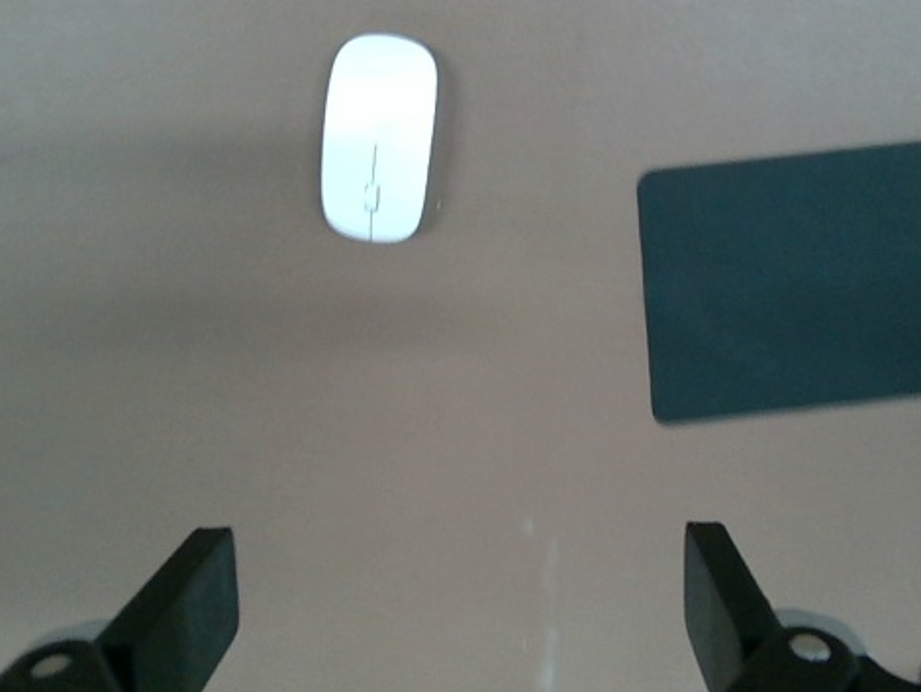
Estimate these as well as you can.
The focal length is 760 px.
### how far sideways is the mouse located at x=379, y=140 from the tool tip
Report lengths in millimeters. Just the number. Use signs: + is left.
62

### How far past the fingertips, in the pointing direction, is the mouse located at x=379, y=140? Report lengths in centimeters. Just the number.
25.6

